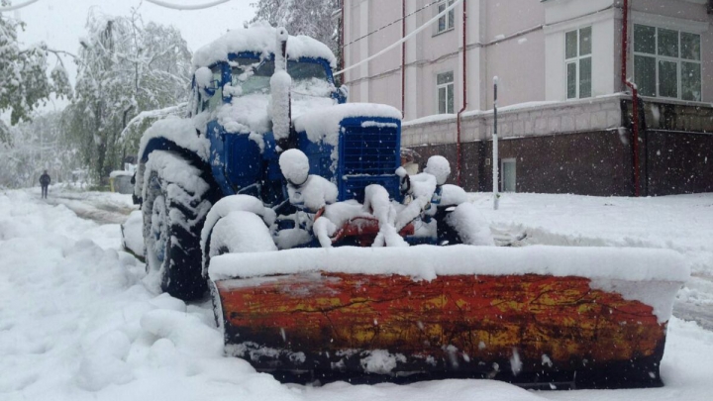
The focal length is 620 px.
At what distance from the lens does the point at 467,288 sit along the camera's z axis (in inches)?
116

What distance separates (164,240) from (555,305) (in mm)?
3384

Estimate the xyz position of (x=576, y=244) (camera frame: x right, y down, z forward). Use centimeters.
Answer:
(304, 60, 852)

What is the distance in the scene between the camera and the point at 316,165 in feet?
14.4

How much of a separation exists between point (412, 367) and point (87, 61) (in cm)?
3091

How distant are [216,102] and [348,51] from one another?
1821cm

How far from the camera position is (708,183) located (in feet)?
45.3

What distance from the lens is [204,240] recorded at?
13.7ft

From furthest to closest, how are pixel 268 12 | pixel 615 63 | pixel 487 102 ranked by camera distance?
pixel 268 12 → pixel 487 102 → pixel 615 63

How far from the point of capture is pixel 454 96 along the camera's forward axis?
18.0 m

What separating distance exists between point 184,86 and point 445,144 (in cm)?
1776

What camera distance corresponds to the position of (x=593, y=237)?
846cm

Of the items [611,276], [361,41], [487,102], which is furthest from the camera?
[361,41]

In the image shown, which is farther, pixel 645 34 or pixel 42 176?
pixel 42 176

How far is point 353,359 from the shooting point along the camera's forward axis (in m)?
3.10

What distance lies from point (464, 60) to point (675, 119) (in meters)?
5.71

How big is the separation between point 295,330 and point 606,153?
1124 centimetres

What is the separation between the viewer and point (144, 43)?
3192 cm

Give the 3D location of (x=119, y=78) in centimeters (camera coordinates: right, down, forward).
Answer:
(-1131, -581, 2942)

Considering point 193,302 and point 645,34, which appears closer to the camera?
point 193,302

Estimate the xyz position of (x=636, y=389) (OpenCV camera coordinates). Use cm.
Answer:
(137, 92, 301)

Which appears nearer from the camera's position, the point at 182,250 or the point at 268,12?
the point at 182,250

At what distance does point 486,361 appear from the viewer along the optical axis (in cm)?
307
